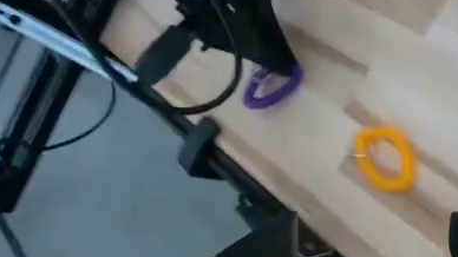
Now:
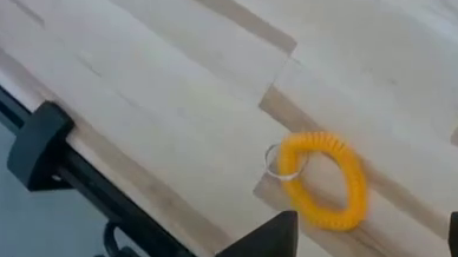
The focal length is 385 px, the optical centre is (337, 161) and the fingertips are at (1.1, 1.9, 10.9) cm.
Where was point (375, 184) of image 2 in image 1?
[421, 159]
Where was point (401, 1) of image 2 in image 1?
[438, 38]
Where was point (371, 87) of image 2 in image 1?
[418, 95]
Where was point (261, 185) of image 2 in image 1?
[342, 164]
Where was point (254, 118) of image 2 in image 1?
[339, 119]
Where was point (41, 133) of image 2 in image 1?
[200, 138]
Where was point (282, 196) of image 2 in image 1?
[357, 171]
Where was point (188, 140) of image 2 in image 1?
[294, 136]
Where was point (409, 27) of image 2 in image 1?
[443, 54]
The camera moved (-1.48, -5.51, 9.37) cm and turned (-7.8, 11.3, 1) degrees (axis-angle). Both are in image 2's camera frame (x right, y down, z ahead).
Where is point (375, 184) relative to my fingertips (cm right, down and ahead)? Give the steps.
Same point in image 1: (421, 159)
Lens distortion: small
With the camera's turn undone = (421, 159) rotated by (7.8, -11.3, -1) degrees = (344, 106)
Disparity in y = 106 - 184 = -78 px
Pixels from centre = 106 - 161 = -55 px
Depth = (focal length * move down - pixels from centre * move ahead) / disparity = (385 * (-5.51) - (-55) * 9.37) / (-78) = (-2121.35 - (-515.35)) / (-78) = -1606 / (-78) = 20.6 cm
Right of the camera = (x - centre x) * depth / focal length = (375 - 337) * 20.6 / 385 = 2.0 cm
Down from the camera = (y - centre y) * depth / focal length = (184 - 161) * 20.6 / 385 = 1.2 cm
Offset = (right, down, depth) - fingertips = (2.0, 1.2, 20.6) - (1.1, 1.9, 10.9) = (0.9, -0.7, 9.7) cm
Between the fingers? no
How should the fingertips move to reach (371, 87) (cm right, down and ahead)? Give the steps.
Same point in image 1: (418, 95)
Lens distortion: small
With the camera's turn undone = (418, 95) rotated by (7.8, -11.3, -1) degrees = (341, 41)
Disparity in y = 41 - 87 = -46 px
Pixels from centre = 41 - 161 = -120 px
Depth = (focal length * move down - pixels from centre * move ahead) / disparity = (385 * (-5.51) - (-120) * 9.37) / (-46) = (-2121.35 - (-1124.4)) / (-46) = -996.95 / (-46) = 21.7 cm
Right of the camera = (x - centre x) * depth / focal length = (371 - 337) * 21.7 / 385 = 1.9 cm
Down from the camera = (y - centre y) * depth / focal length = (87 - 161) * 21.7 / 385 = -4.2 cm
Offset = (right, down, depth) - fingertips = (1.9, -4.2, 21.7) - (1.1, 1.9, 10.9) = (0.8, -6.1, 10.8) cm
Between the fingers? no
